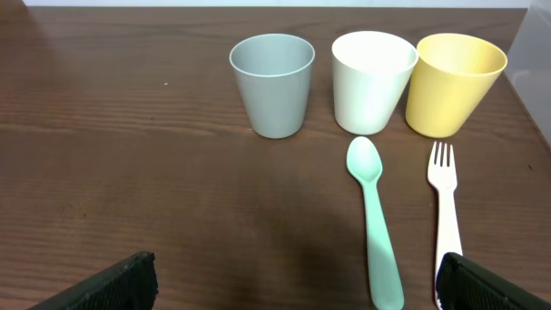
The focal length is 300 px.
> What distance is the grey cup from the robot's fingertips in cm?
18.4 cm
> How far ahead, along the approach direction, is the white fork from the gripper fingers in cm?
13.0 cm
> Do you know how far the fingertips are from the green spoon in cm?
15.5 cm
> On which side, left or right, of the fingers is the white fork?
right
